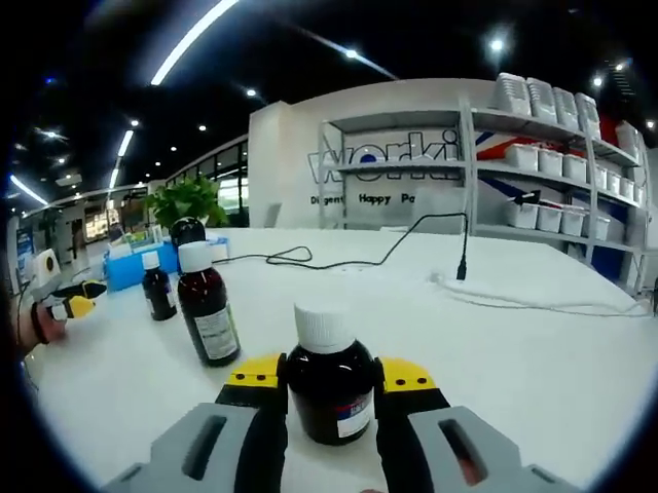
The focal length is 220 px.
> As the camera sees it, on which side, right or left, is the small bottle located at <156, 285> free to be touched without a sideways swipe also catching the white cap located at <323, 331>?
left
> If a scanner read the photo column by column starting from the left, which would it reach first: the white cap located at <323, 331> or the small bottle located at <156, 285>?
the small bottle
